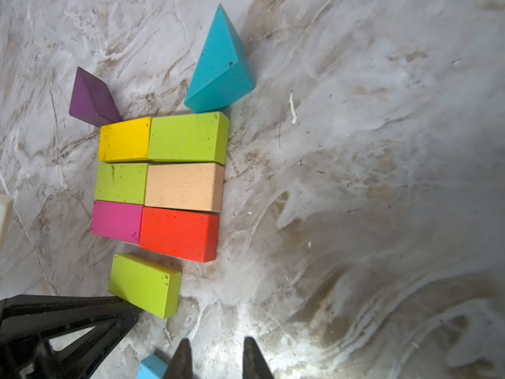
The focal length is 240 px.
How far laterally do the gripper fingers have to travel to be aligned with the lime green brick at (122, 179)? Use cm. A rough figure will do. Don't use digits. left: eight centimetres
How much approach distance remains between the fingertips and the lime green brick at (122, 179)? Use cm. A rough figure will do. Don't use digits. twelve centimetres
